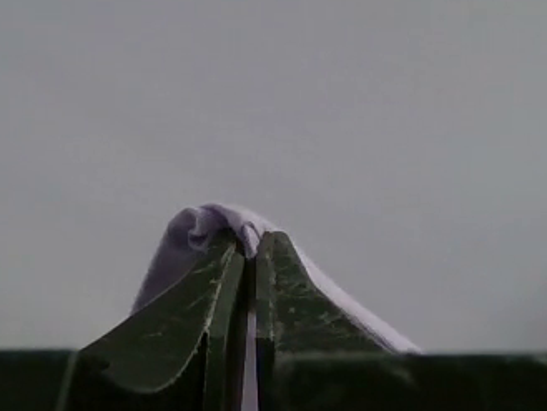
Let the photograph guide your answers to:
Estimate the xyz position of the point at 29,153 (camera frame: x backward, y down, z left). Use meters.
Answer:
(-0.645, -0.052, 0.245)

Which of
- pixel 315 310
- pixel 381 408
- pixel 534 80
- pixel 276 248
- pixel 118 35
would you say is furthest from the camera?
pixel 534 80

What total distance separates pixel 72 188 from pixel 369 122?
0.33 metres

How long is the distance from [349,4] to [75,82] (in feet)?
0.94

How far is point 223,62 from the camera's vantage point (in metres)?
0.65

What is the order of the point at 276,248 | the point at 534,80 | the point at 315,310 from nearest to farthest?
the point at 315,310
the point at 276,248
the point at 534,80

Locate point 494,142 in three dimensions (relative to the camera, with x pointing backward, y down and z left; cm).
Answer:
(-78.6, -7.8, -27.0)

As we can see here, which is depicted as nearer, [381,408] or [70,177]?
[381,408]

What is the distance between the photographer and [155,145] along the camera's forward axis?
67.5 centimetres

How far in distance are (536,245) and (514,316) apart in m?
0.12

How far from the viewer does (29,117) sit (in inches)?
24.71

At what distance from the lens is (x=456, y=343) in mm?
931

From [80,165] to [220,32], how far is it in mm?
198

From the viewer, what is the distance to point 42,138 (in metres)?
0.64

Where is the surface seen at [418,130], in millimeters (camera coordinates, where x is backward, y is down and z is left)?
(-749, -88, -168)

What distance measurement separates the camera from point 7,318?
72.4cm

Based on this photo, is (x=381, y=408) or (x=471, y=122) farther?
(x=471, y=122)

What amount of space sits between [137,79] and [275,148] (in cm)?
16.9

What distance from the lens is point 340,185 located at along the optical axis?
757 millimetres

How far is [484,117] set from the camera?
76.5 cm

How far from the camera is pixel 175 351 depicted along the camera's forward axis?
0.08m

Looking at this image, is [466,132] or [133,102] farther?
[466,132]

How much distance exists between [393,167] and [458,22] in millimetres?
180
